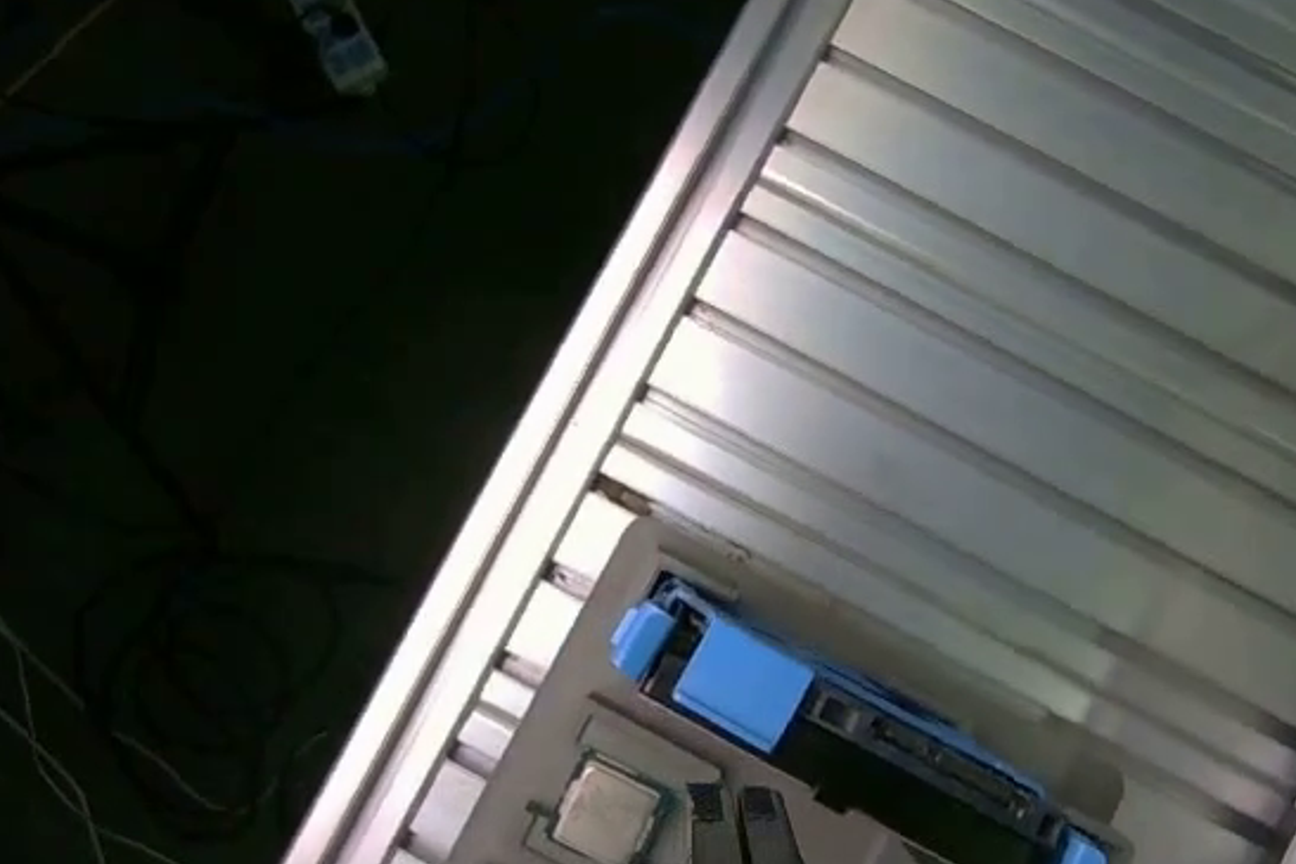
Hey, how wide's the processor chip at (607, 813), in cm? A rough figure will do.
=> about 4 cm
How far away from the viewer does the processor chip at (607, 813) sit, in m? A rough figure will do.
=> about 0.35 m
